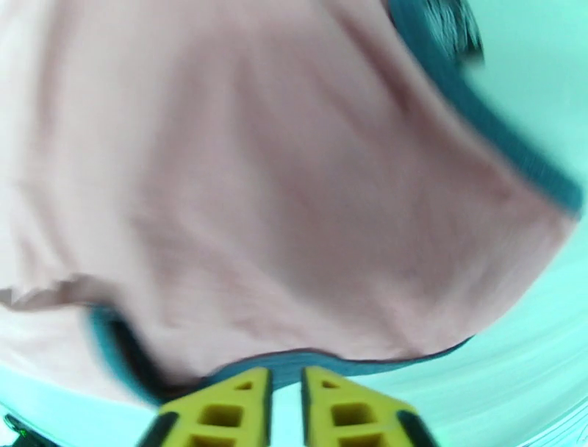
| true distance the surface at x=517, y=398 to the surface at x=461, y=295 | 12 centimetres |
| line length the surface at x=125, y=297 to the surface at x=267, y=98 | 12 centimetres |
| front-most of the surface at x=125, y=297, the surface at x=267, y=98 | the surface at x=267, y=98 |
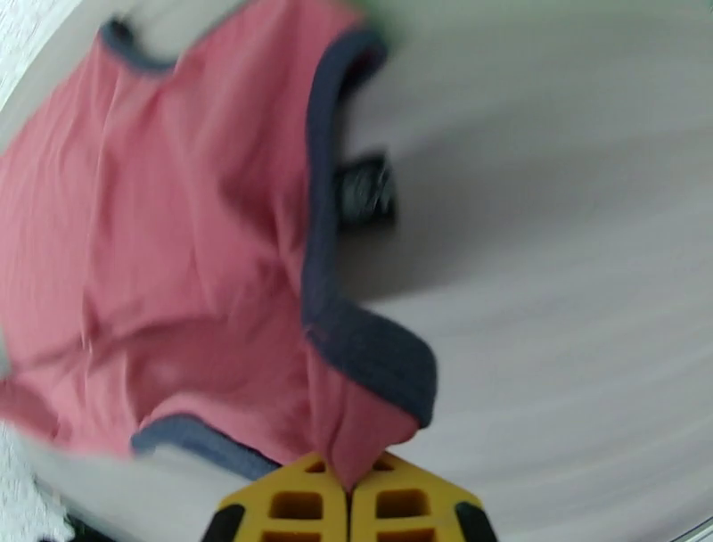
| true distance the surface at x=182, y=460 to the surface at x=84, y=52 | 42 centimetres |
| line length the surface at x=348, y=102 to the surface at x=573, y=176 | 12 centimetres |
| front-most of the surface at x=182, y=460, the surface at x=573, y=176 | the surface at x=573, y=176 |
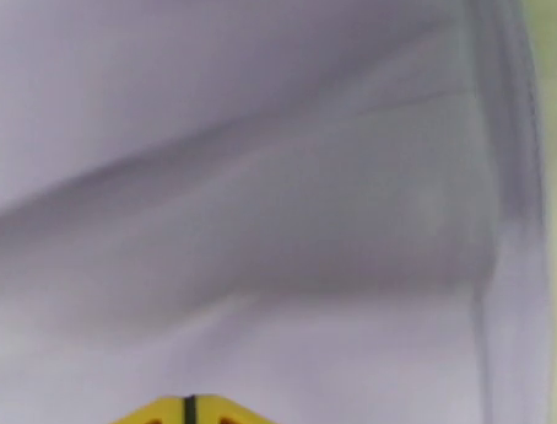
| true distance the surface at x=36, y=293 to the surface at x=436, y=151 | 13 centimetres |
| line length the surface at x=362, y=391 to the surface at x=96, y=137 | 11 centimetres |
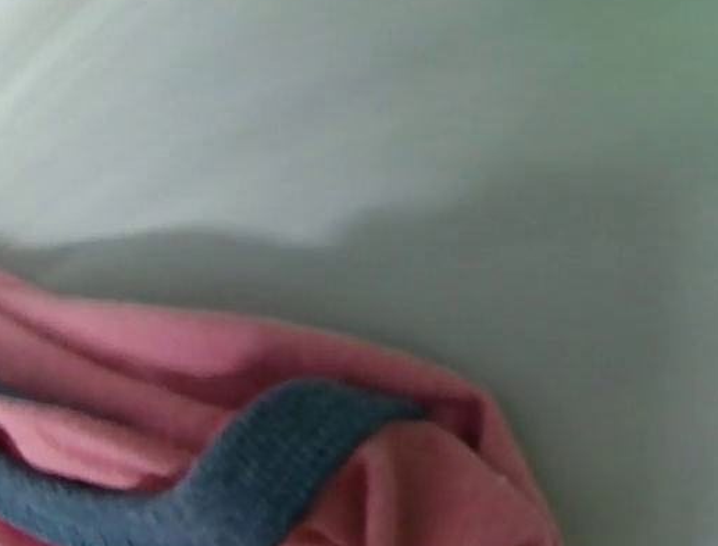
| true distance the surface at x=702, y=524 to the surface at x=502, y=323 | 5 centimetres |
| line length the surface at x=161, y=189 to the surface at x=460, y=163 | 6 centimetres |
